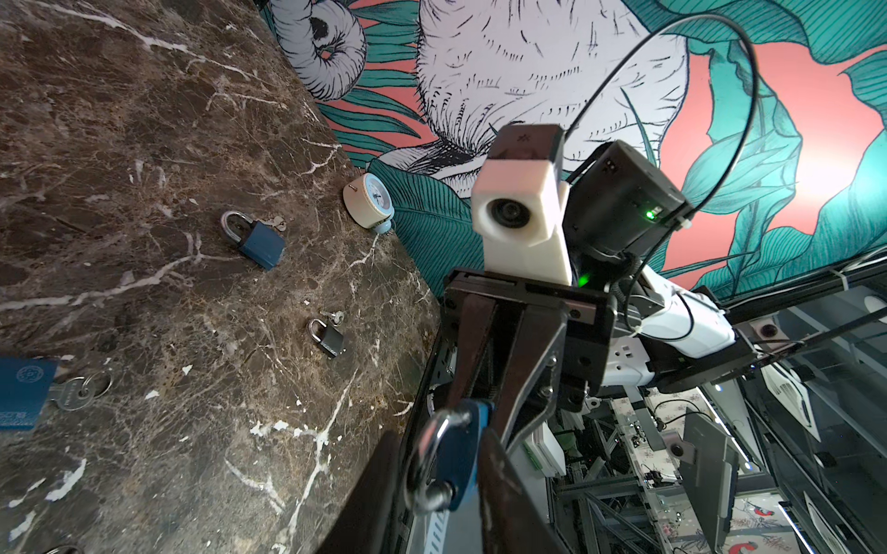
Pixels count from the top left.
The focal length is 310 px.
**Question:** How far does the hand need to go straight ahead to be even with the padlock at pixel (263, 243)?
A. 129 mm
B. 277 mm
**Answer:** B

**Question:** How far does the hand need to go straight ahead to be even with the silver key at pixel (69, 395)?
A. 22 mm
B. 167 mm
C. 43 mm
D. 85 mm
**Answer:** D

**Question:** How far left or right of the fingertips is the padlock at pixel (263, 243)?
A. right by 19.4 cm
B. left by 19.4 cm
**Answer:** B

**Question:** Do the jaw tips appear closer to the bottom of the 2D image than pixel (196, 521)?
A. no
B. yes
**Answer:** A

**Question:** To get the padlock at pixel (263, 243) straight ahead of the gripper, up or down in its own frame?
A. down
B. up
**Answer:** A

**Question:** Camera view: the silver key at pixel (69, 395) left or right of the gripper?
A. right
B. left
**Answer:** B

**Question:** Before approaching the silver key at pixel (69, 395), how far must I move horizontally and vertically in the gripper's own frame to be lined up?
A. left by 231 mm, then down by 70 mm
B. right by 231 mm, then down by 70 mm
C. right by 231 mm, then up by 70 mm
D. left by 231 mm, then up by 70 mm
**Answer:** A

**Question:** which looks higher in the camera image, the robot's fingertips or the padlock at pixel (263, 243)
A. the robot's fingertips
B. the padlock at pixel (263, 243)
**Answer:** B

